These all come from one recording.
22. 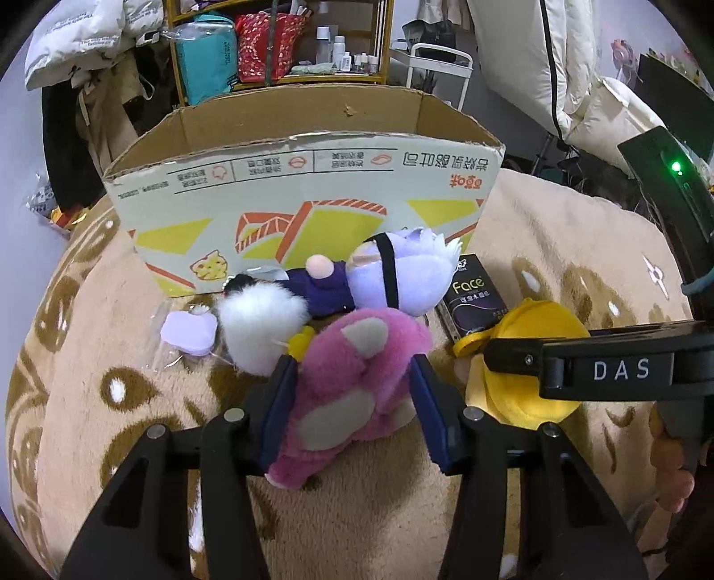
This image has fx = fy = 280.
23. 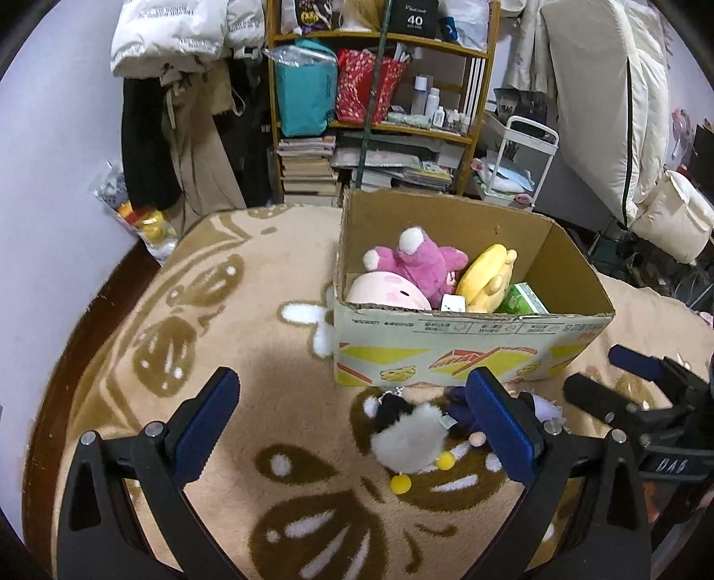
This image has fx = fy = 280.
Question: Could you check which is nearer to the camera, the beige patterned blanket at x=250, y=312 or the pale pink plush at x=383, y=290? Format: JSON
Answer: {"value": "pale pink plush"}

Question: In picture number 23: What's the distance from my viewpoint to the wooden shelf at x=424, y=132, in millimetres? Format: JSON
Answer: {"value_mm": 776}

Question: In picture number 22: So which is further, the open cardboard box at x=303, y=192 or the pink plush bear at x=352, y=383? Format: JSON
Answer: {"value": "open cardboard box"}

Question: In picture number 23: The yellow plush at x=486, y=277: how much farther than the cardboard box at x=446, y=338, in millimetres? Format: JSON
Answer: {"value_mm": 63}

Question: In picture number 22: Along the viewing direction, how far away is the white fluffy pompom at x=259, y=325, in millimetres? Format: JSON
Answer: {"value_mm": 137}

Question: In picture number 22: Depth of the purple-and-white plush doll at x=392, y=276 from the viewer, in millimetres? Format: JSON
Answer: {"value_mm": 129}

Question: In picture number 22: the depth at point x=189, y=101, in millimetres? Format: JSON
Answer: {"value_mm": 611}

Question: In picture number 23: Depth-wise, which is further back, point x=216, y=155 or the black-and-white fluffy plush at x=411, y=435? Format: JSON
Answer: {"value": "point x=216, y=155"}

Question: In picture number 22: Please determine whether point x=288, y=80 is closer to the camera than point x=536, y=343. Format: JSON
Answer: {"value": false}

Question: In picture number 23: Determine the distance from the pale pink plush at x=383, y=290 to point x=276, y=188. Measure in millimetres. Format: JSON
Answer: {"value_mm": 907}

